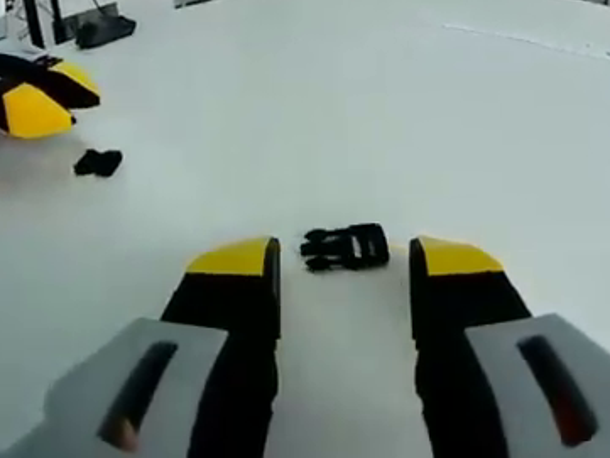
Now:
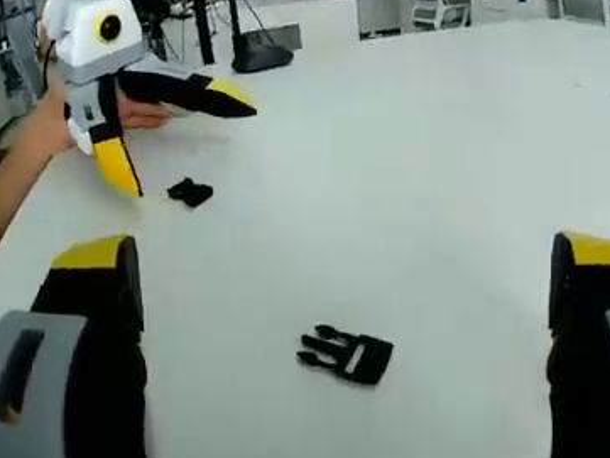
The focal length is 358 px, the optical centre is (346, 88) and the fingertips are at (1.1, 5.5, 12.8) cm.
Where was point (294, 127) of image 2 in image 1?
[156, 95]
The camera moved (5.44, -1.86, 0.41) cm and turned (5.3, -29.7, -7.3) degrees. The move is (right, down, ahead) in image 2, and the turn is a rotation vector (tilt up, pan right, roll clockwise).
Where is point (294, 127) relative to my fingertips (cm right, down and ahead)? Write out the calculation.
Match in image 1: (156, 95)
Lens distortion: too large to triangulate
Depth: about 32.5 cm
Right of the camera = (x - centre x) * depth / focal length = (294 - 346) * 32.5 / 358 = -4.7 cm
Down from the camera = (y - centre y) * depth / focal length = (127 - 88) * 32.5 / 358 = 3.5 cm
Offset = (right, down, depth) - fingertips = (-4.7, 3.5, 32.5) - (1.1, 5.5, 12.8) = (-5.8, -2.0, 19.7) cm
Between the fingers? no
